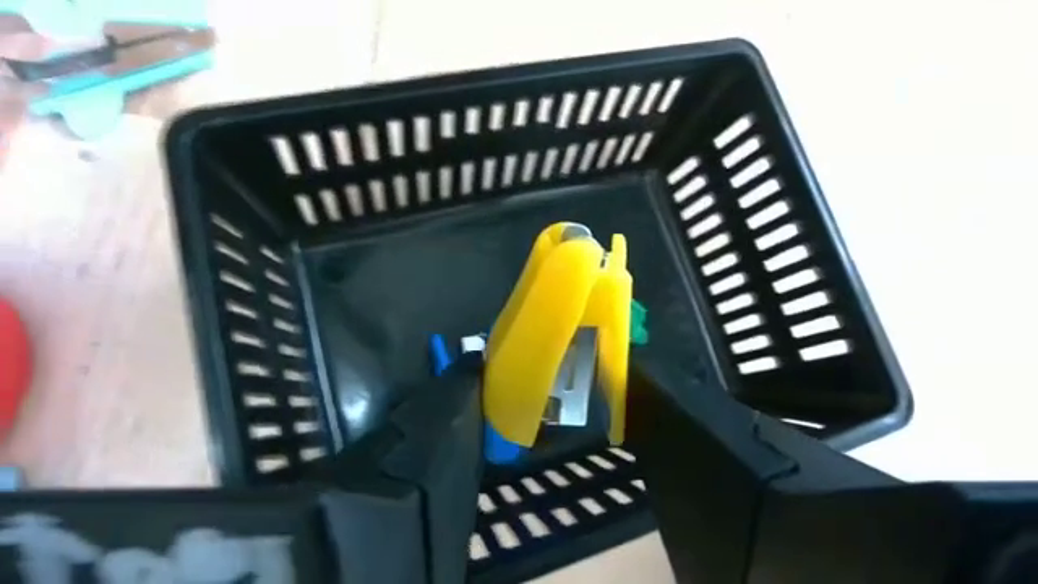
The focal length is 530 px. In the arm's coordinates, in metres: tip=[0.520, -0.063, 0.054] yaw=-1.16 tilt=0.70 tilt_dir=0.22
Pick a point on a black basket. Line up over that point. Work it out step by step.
Black basket: pixel (368, 197)
Spot straight below the gripper: (568, 381)
Offset right in the image: about -0.049 m
Offset up in the image: about 0.058 m
Image right, in the arm's axes = (cos(yaw), sin(yaw)) = (cos(-1.16), sin(-1.16)) = (0.399, -0.917)
Image up, in the arm's axes = (-sin(yaw), cos(yaw)) = (0.917, 0.399)
Move = offset right * image right + offset up * image up = -0.049 * (0.399, -0.917) + 0.058 * (0.917, 0.399) = (0.034, 0.068) m
Target = tip + move = (0.520, -0.063) + (0.034, 0.068) = (0.554, 0.005) m
Distance to move = sqrt(0.034^2 + 0.068^2) = 0.076 m
Lined up already (within 0.02 m)? 0.076 >= 0.02, so no
